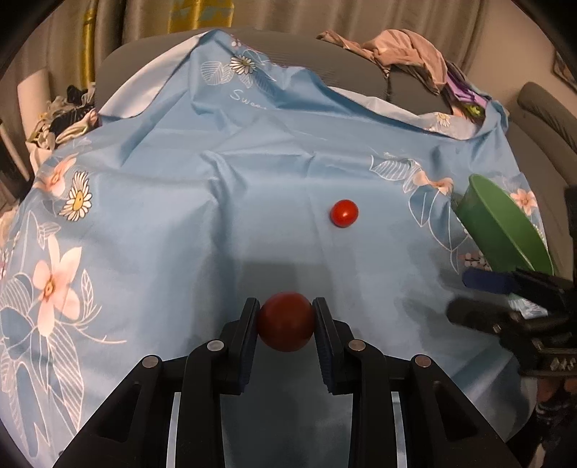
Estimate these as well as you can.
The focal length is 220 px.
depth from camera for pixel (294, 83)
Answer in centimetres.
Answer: 37.2 centimetres
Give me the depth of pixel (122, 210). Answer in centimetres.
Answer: 16.2 centimetres
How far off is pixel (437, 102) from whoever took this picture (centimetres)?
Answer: 46.2 centimetres
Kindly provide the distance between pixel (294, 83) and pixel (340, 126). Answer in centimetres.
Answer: 13.5 centimetres
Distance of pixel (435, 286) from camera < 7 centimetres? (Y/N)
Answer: N
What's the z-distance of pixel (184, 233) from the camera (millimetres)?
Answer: 148 millimetres
